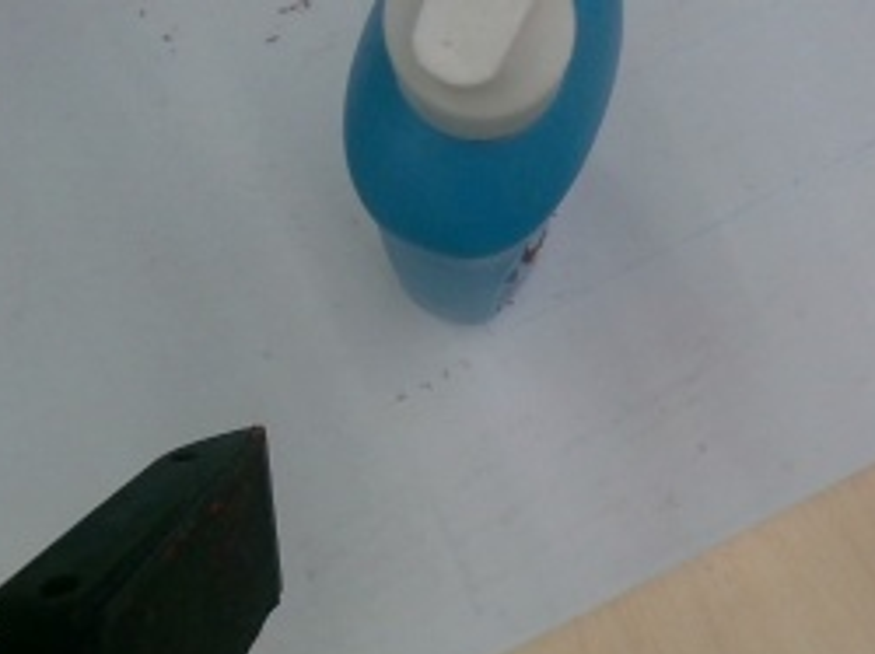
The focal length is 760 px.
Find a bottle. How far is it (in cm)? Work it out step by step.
Location: (484, 148)
Endpoints: (348, 162), (582, 162)
Apparent size = 582 - 348 = 234 px
Physical size ≈ 4.9 cm
Distance = focal length * physical size / apparent size = 760 * 4.9 / 234 = 15.9 cm
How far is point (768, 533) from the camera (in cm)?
34.3
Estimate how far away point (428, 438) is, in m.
0.318
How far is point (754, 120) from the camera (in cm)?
32.3
